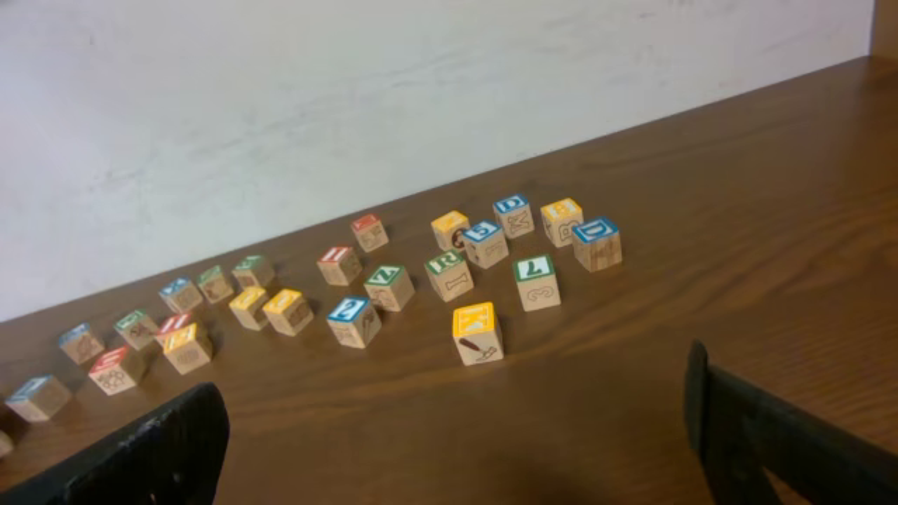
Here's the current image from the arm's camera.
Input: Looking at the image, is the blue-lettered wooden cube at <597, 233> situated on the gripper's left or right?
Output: right
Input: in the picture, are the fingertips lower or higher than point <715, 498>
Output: higher
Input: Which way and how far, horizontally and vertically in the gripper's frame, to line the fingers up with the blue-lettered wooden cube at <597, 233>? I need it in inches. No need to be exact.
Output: right by 5 in and down by 3 in
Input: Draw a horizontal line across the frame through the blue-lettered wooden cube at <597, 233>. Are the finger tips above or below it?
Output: below
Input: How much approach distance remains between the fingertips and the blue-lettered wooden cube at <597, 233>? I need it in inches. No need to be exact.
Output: 11 in
